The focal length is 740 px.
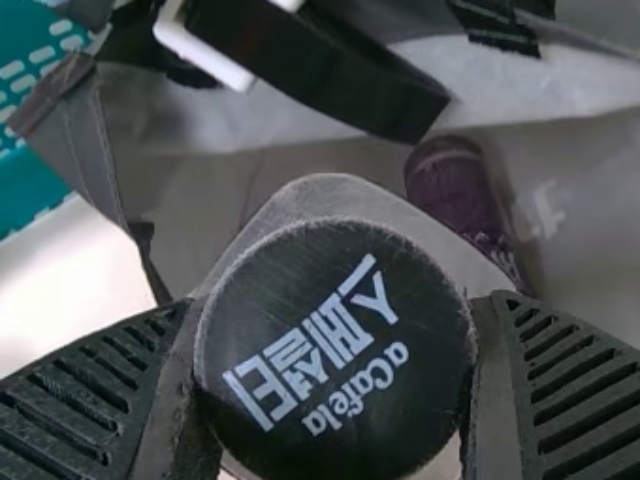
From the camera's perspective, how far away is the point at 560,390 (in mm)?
90

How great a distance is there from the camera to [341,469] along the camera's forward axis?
3.82 inches

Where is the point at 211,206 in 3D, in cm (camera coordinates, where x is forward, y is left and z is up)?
(31.1, 4.4, 1.4)

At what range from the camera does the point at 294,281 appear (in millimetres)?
97

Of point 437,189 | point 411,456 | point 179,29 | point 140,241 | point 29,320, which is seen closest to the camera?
point 411,456

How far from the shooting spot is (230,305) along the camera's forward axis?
9.9 centimetres

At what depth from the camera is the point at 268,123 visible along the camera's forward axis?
0.921ft

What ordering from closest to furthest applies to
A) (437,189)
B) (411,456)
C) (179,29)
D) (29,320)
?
(411,456) → (179,29) → (437,189) → (29,320)

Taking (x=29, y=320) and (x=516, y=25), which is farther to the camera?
(x=29, y=320)

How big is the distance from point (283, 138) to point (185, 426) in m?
0.202

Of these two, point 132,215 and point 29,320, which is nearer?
point 132,215

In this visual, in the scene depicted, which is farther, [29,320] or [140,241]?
[29,320]

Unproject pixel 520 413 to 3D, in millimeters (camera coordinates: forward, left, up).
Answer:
(86, -24, -21)

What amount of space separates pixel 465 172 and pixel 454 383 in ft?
1.194

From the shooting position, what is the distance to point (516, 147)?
48.0 centimetres

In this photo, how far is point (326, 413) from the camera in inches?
3.81

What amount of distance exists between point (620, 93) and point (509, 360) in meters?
0.189

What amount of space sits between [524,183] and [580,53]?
0.237m

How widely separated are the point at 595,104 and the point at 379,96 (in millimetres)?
84

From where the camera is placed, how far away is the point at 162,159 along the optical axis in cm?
29.8

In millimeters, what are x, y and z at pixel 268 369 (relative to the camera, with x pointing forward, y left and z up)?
(98, 7, -17)

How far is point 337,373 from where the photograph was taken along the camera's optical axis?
9.7 centimetres

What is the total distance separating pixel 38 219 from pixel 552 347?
1.965 ft
